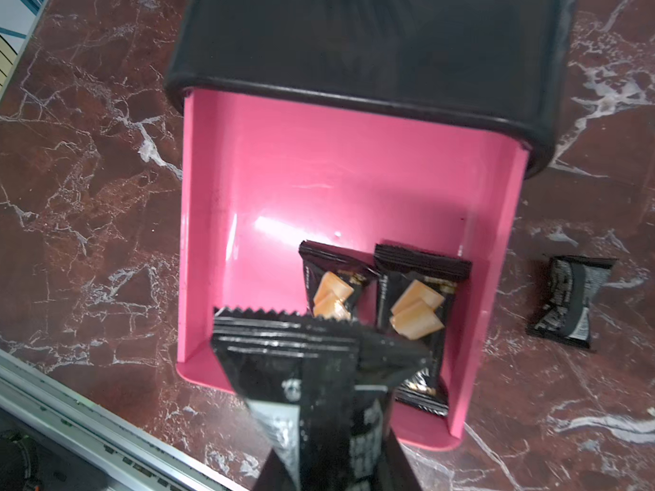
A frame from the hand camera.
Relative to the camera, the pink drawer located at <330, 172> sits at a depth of 195 millimetres.
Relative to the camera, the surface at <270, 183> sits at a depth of 204 millimetres.
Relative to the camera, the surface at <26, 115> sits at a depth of 405 millimetres.
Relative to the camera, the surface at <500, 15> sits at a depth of 133 millimetres.
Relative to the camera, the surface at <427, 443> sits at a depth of 163 millimetres.
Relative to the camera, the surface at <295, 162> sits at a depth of 199 millimetres.
